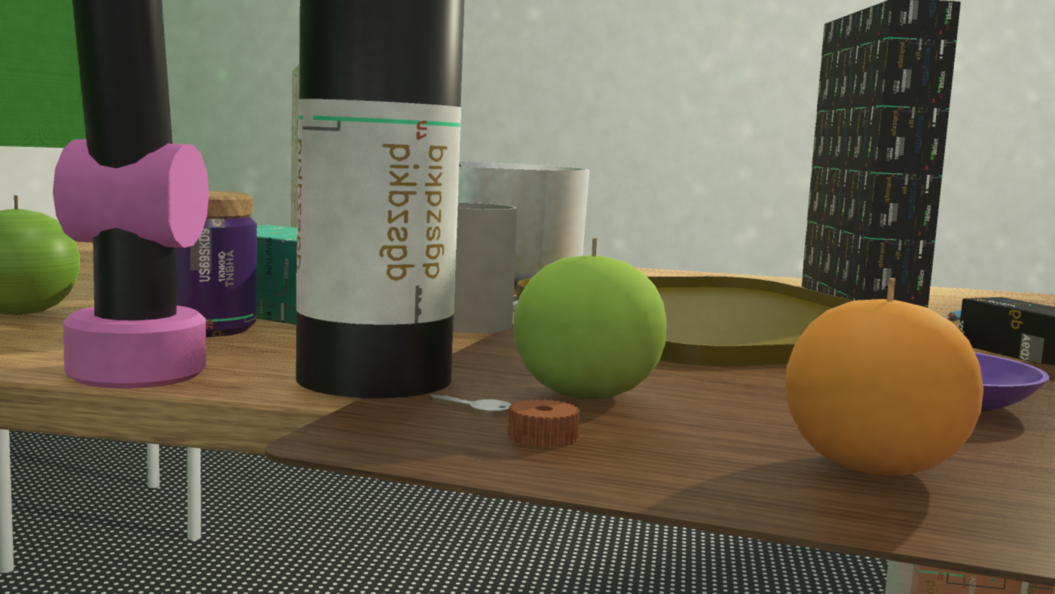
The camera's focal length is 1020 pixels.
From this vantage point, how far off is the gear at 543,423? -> 46.7 centimetres
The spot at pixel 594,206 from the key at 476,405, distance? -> 376.6 centimetres
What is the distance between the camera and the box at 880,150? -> 87.7 centimetres
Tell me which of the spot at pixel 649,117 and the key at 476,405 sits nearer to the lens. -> the key at 476,405
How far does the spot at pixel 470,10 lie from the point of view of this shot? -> 424.3 centimetres
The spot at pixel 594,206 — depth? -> 425.2 centimetres
